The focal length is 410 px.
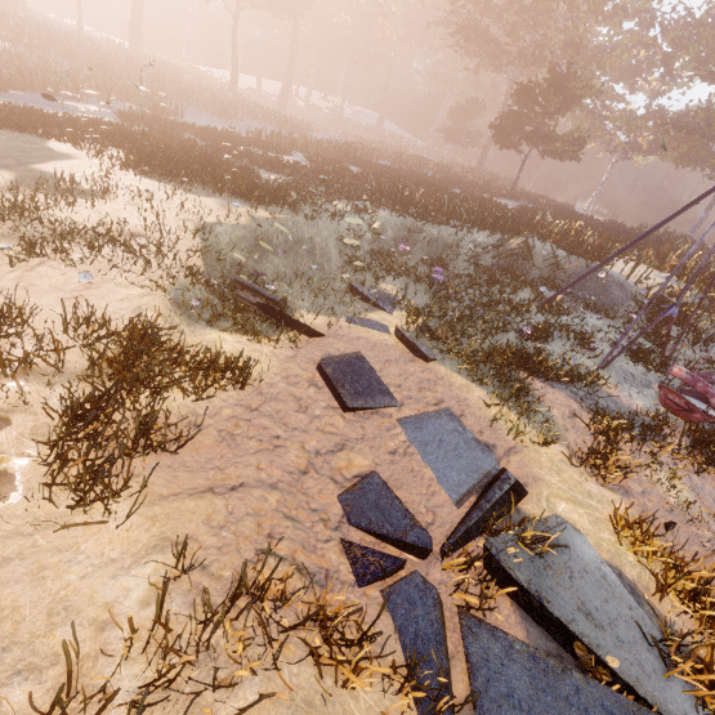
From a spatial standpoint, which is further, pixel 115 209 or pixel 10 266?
pixel 115 209

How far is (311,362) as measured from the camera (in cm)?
740

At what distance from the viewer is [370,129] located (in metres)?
65.9

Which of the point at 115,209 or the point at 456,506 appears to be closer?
the point at 456,506

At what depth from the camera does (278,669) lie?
9.79ft

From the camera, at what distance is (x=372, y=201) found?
53.1ft

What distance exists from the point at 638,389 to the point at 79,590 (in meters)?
11.3

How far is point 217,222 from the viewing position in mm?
9210

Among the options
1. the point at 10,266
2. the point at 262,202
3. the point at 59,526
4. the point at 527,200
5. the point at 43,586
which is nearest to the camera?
the point at 43,586

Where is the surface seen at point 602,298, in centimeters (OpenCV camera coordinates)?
(896, -217, 1527)

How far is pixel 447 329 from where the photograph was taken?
32.8 ft

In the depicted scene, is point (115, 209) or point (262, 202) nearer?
point (115, 209)

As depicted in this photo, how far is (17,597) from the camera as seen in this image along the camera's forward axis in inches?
119

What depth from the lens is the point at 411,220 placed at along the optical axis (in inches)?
627

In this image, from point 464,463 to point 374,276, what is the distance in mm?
7588

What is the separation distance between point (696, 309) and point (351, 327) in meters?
8.86

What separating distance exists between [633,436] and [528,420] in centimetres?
195

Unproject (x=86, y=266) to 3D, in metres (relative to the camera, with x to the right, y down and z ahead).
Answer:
(-5.00, -1.69, 7.53)

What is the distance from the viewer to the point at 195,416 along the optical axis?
553 cm

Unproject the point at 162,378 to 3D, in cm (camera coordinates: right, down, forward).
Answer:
(-260, 27, 545)

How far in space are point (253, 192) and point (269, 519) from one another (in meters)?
10.5

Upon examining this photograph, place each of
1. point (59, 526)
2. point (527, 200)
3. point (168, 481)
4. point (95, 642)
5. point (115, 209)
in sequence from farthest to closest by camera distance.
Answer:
point (527, 200) > point (115, 209) > point (168, 481) > point (59, 526) > point (95, 642)

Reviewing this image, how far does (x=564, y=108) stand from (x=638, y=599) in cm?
3232
